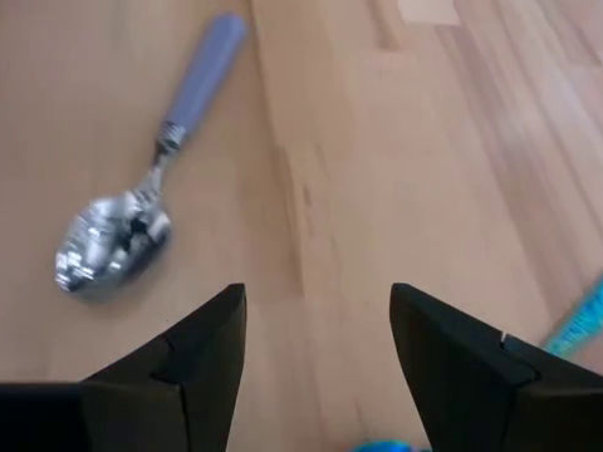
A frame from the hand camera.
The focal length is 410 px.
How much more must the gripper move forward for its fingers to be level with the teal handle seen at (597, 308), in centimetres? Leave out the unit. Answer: 6.3
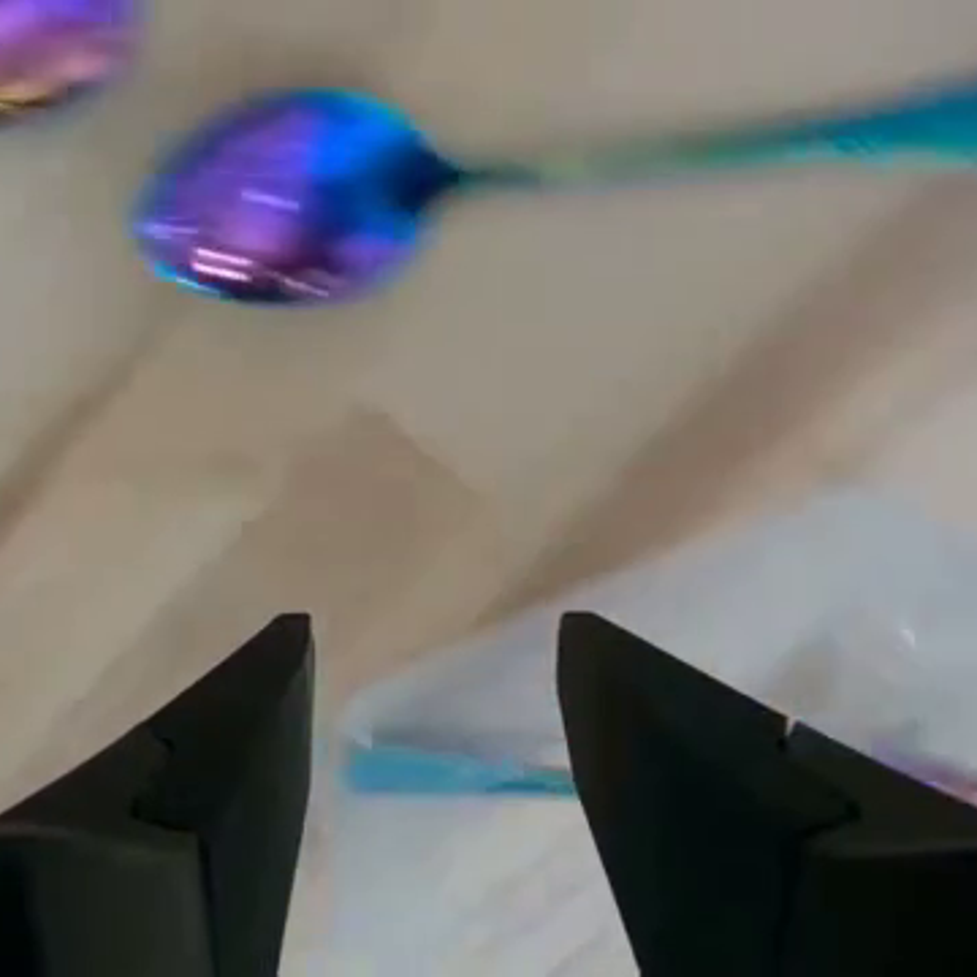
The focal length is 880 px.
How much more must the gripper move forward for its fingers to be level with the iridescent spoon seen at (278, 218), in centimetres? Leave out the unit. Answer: 8.7
